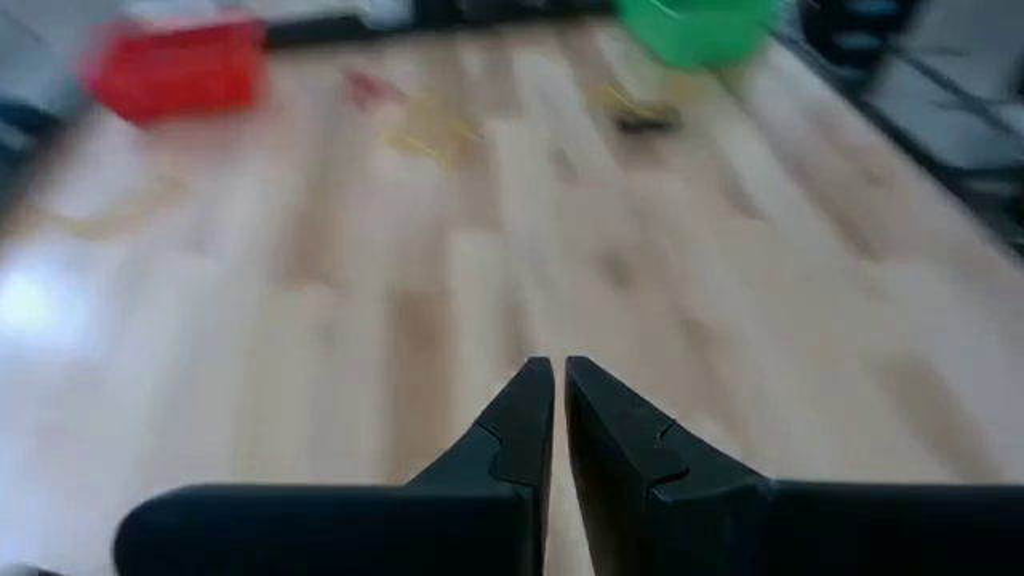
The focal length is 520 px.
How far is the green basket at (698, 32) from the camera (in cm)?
52.0
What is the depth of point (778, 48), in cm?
52.9
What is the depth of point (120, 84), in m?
0.47
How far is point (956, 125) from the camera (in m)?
1.82
